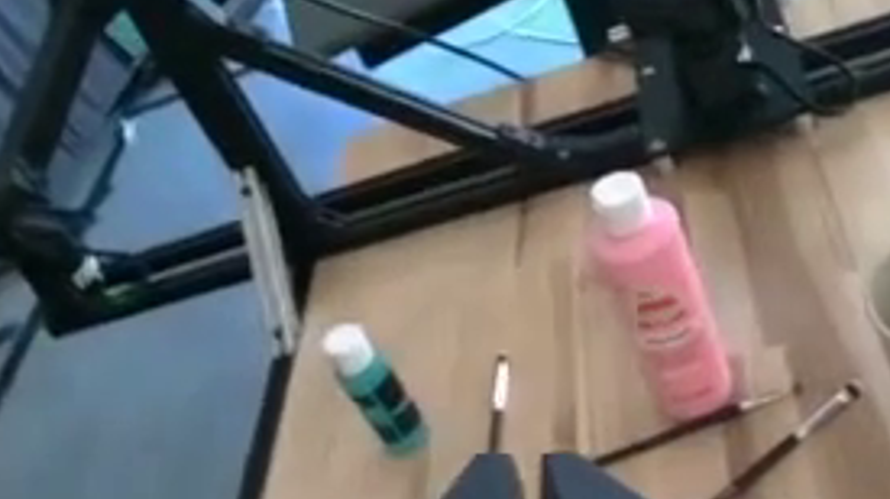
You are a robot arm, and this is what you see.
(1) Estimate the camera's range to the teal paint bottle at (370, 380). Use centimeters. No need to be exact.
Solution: 66 cm
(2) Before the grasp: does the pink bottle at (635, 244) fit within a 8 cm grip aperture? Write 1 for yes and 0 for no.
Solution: 1
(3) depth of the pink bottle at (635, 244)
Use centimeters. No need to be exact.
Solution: 55 cm
